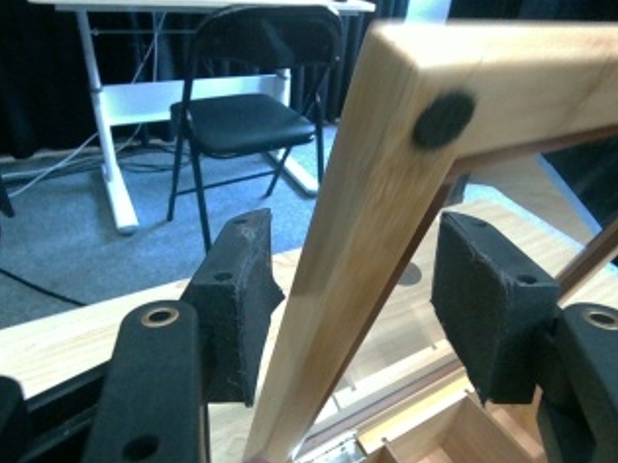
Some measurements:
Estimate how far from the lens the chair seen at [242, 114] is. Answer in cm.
It's roughly 128.7 cm from the lens.

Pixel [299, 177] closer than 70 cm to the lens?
no

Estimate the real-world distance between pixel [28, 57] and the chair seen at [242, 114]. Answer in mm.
Estimated: 988 mm.

